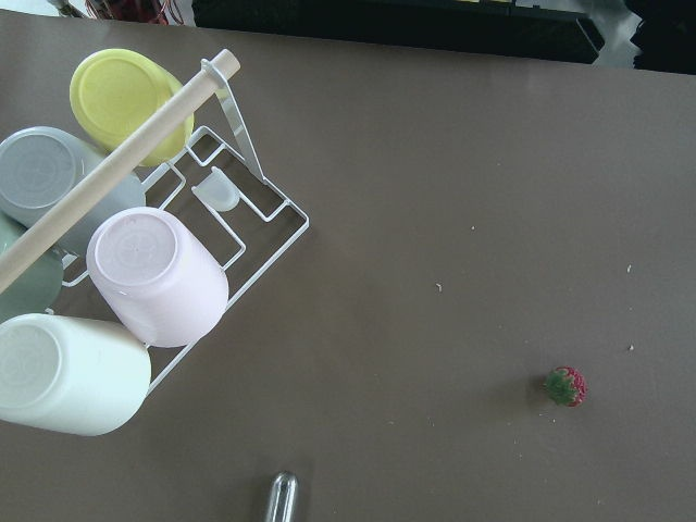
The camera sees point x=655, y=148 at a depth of 48 centimeters.
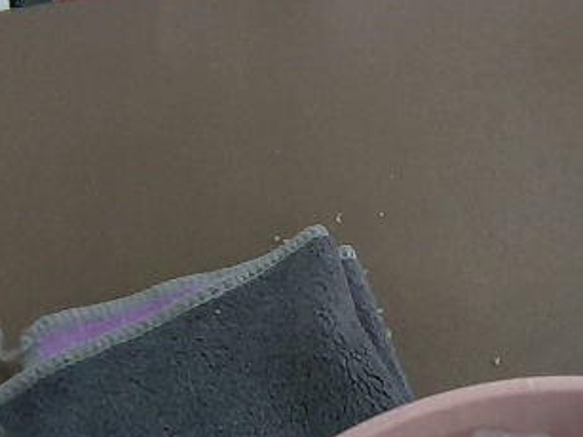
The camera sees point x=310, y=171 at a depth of 33 centimeters.
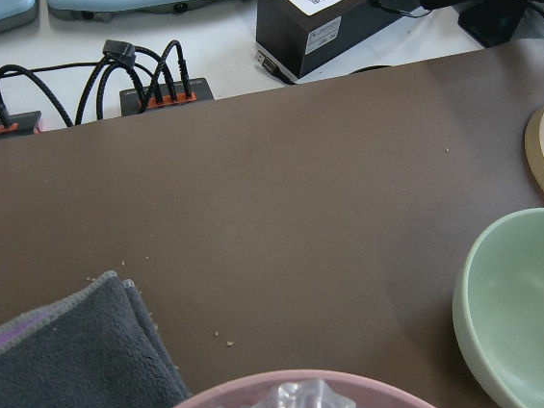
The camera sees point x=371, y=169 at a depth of 34 centimeters.
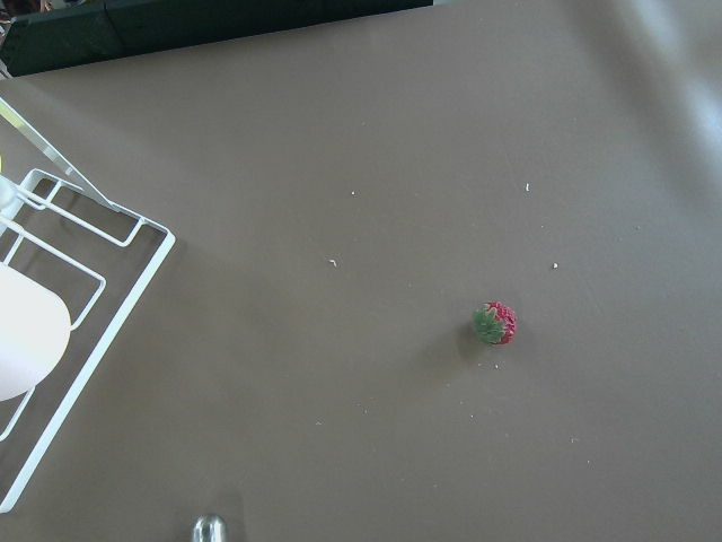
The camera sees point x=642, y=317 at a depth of 41 centimeters.
